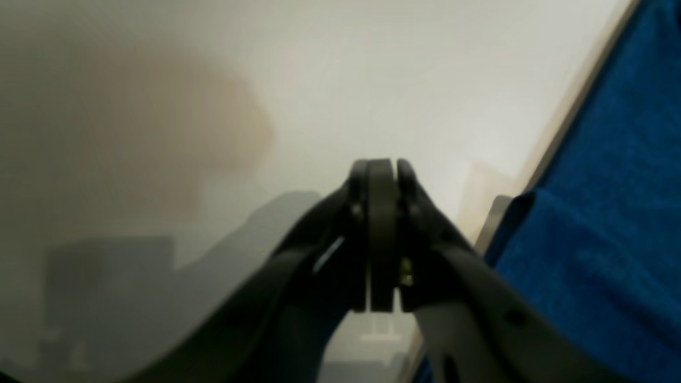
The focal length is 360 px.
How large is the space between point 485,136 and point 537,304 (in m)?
0.081

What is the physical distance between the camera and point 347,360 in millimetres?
157

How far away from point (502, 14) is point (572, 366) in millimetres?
170

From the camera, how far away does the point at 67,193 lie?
0.552 ft

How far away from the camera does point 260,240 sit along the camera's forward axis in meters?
0.163

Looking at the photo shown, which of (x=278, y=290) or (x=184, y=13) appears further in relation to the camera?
(x=184, y=13)

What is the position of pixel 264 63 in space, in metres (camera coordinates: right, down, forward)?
(-0.034, -0.059, 0.170)

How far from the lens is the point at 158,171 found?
0.549 ft

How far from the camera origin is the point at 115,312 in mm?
163

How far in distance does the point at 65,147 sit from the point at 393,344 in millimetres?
169

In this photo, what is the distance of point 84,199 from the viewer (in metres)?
0.168

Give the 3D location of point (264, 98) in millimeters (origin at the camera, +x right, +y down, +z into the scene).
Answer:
(-34, -42, 168)

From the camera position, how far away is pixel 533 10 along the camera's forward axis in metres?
0.167

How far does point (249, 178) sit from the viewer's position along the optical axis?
0.543 ft

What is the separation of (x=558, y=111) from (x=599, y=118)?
0.018 metres

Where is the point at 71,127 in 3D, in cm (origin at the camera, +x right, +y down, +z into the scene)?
(-11.8, -2.8, 17.1)

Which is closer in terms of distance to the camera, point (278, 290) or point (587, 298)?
point (278, 290)

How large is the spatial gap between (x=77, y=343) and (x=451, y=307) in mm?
168

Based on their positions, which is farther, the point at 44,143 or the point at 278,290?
the point at 44,143

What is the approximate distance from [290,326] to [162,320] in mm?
118

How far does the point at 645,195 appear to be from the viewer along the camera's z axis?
0.152 m
